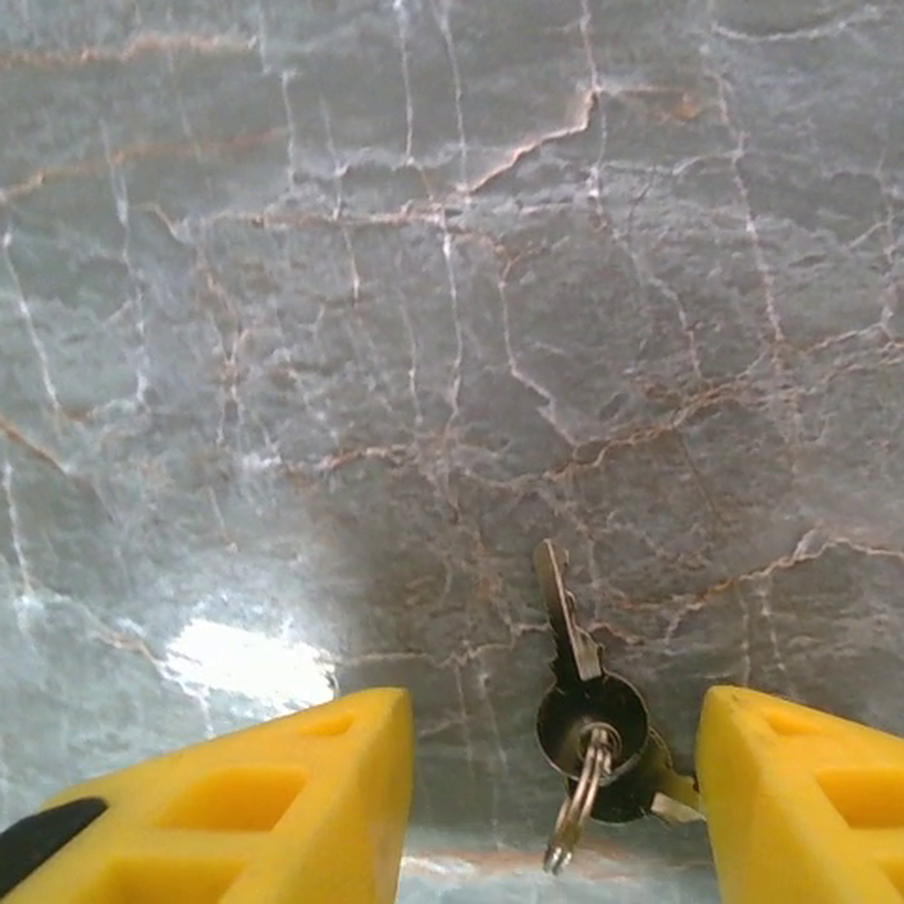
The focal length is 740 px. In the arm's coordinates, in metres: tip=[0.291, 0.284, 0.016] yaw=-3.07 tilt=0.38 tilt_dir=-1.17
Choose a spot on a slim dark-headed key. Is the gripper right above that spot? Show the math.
Slim dark-headed key: at (573, 675)
Spot straight below the gripper: (560, 722)
Offset right in the picture: about 0.001 m
Offset up in the picture: about 0.006 m
Picture right, in the arm's axes = (cos(yaw), sin(yaw)) = (cos(-3.07), sin(-3.07)) = (-0.997, -0.072)
Picture up, in the arm's axes = (-sin(yaw), cos(yaw)) = (0.072, -0.997)
Move = offset right * picture right + offset up * picture up = 0.001 * (-0.997, -0.072) + 0.006 * (0.072, -0.997) = (-0.001, -0.006) m
Goal = tip + move = (0.291, 0.284) + (-0.001, -0.006) = (0.290, 0.278) m
Length of the move = sqrt((-0.001)^2 + (-0.006)^2) = 0.006 m
Lined up (within 0.02 m)? 0.006 < 0.02, so yes
